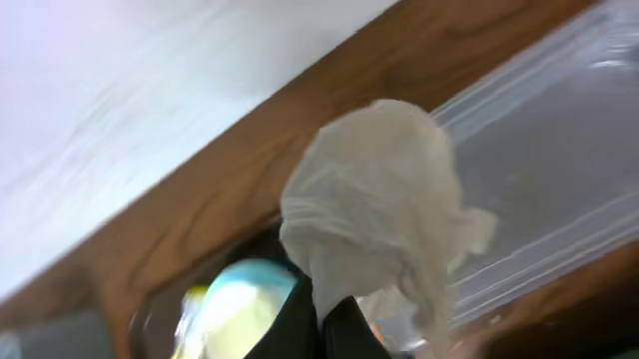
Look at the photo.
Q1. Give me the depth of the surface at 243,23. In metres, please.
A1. 0.295 m

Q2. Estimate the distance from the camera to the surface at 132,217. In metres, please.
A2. 0.453 m

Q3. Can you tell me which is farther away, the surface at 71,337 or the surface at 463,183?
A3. the surface at 71,337

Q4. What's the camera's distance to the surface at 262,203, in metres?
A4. 0.387 m

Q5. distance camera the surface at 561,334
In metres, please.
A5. 0.273 m

